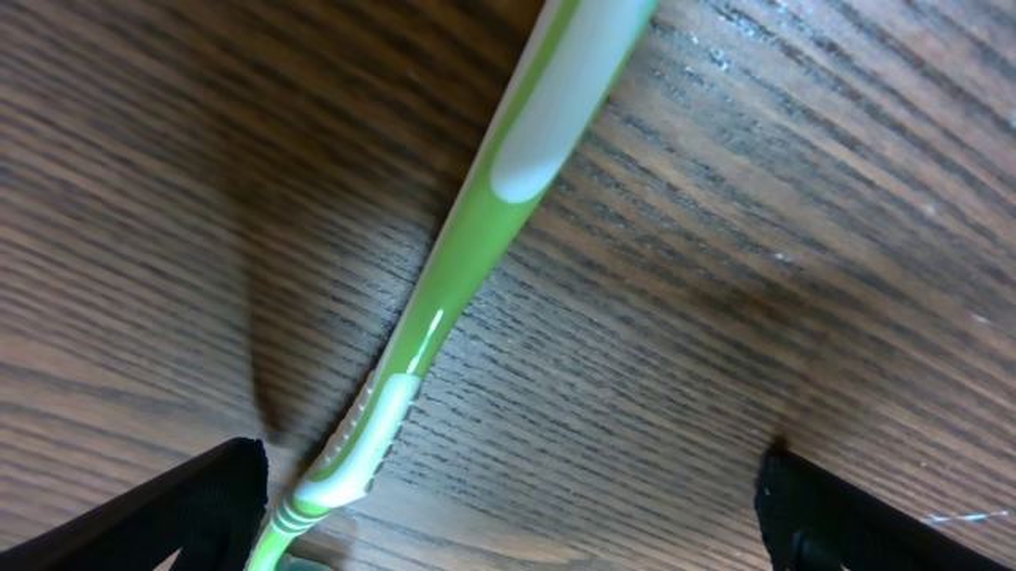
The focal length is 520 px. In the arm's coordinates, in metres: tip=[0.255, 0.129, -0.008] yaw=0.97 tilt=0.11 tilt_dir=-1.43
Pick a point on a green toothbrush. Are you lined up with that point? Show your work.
Green toothbrush: at (588, 30)
Spot straight below the gripper: (506, 456)
Error right in the picture ≈ 0.009 m
Error up in the picture ≈ 0.073 m
Picture right, in the arm's axes = (cos(yaw), sin(yaw)) = (cos(0.97), sin(0.97)) = (0.565, 0.825)
Picture up, in the arm's axes = (-sin(yaw), cos(yaw)) = (-0.825, 0.565)
Move = error right · picture right + error up · picture up = 0.009 · (0.565, 0.825) + 0.073 · (-0.825, 0.565) = (-0.055, 0.049) m
Target = tip + move = (0.255, 0.129) + (-0.055, 0.049) = (0.200, 0.178) m
Distance to move = √((-0.055)² + 0.049²) = 0.074 m
Lined up (within 0.02 m)? 0.074 ≥ 0.02, so no
